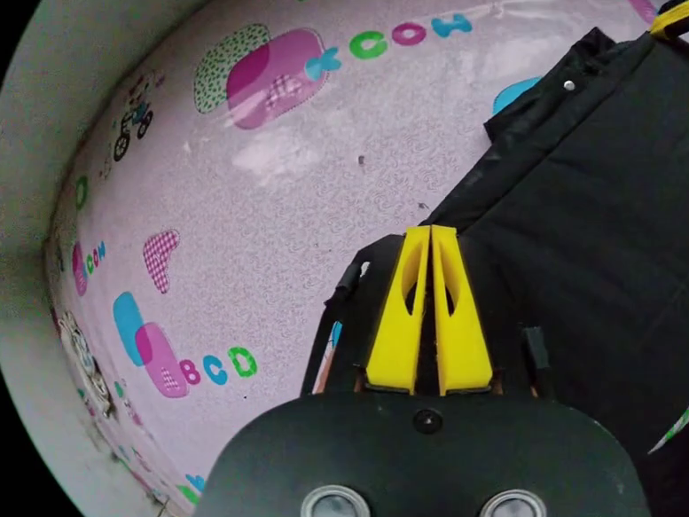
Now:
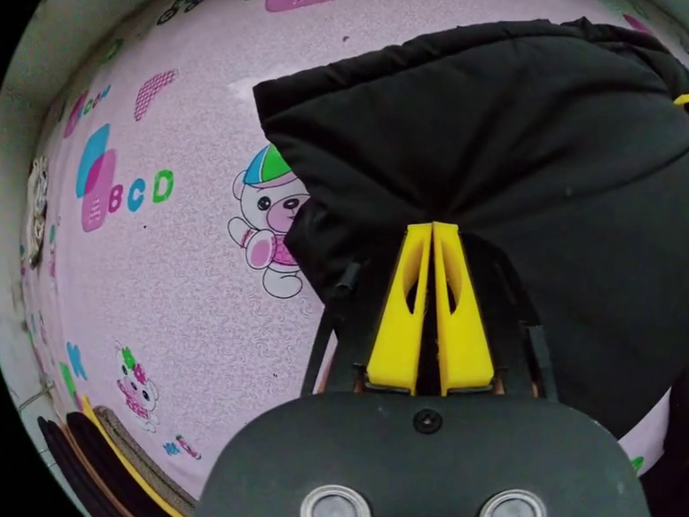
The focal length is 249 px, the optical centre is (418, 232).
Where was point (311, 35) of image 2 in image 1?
[316, 161]
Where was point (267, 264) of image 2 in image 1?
hidden
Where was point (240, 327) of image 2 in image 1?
hidden
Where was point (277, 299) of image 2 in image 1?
hidden
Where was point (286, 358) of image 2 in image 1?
hidden
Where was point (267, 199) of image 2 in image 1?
hidden
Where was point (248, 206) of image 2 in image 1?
hidden
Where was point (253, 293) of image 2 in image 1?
hidden
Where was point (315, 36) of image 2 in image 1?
[322, 163]
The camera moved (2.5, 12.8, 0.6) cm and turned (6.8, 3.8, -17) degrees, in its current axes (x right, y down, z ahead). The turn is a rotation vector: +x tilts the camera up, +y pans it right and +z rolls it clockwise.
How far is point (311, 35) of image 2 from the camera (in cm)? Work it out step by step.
Same point in image 1: (316, 161)
Lens distortion: too large to triangulate
Depth ≈ 17.9 cm
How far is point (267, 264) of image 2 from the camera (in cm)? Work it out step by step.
Same point in image 1: hidden, so can't triangulate
Depth ≈ 15.4 cm
